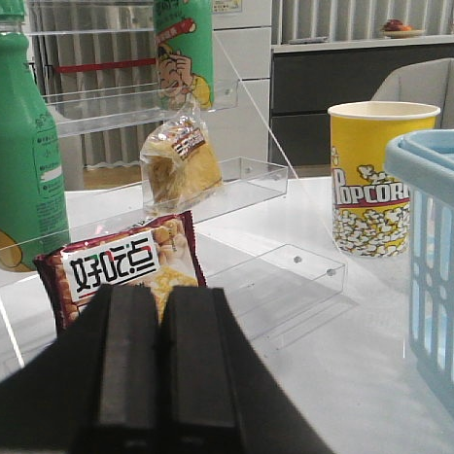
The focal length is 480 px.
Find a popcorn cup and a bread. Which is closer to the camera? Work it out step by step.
Popcorn cup: pixel (375, 179), depth ≈ 54.9 cm
Bread: pixel (181, 165), depth ≈ 45.2 cm
Depths: 45.2 < 54.9
Answer: bread
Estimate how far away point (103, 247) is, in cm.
36.5
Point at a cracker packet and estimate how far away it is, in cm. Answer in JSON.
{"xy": [127, 267], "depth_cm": 37.3}
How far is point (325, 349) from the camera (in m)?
0.426
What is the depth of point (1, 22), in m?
0.332
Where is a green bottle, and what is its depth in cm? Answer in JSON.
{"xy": [17, 146], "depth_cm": 35.0}
